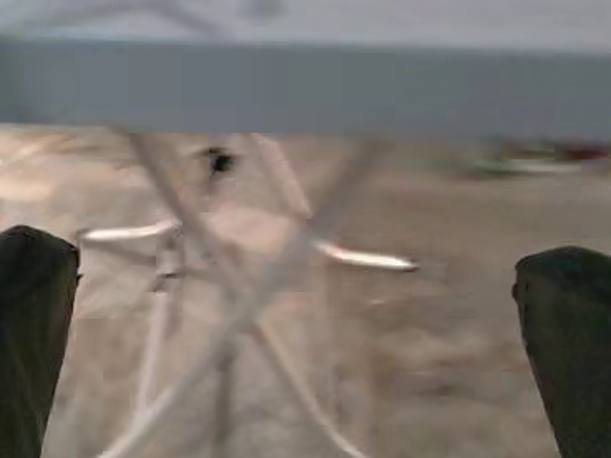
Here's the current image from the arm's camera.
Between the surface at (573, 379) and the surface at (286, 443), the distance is 85.7 cm.
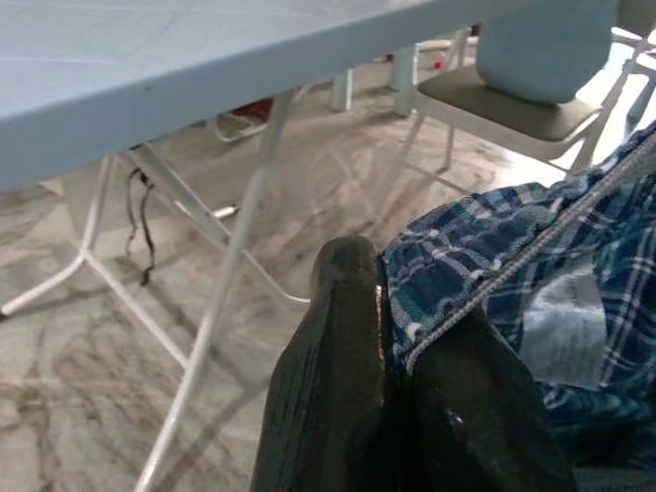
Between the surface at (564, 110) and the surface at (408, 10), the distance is 77.0 cm.
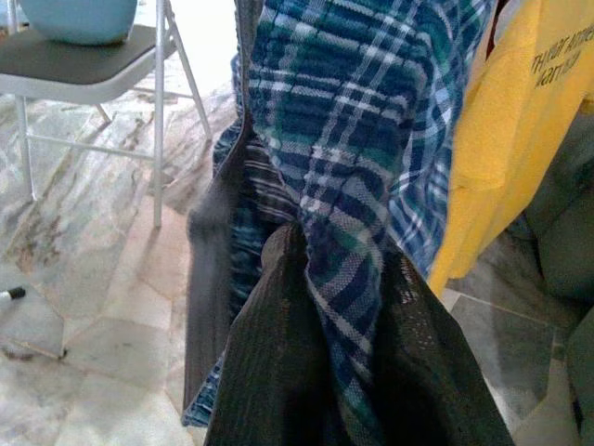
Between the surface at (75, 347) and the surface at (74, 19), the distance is 73.8 cm.
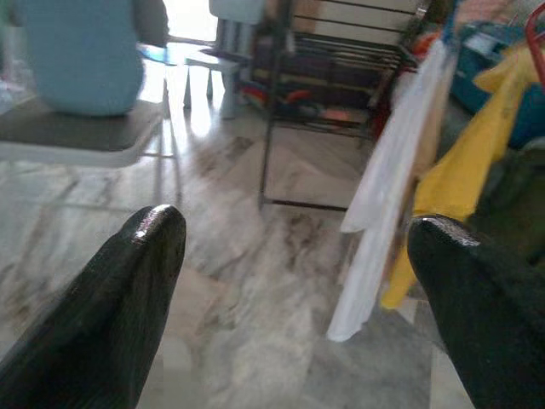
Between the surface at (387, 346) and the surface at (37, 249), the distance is 107.0 cm.
